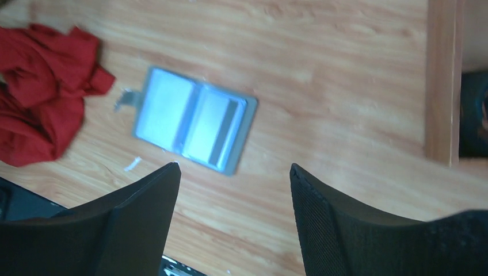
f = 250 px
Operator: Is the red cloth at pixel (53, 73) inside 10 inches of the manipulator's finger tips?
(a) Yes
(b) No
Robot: b
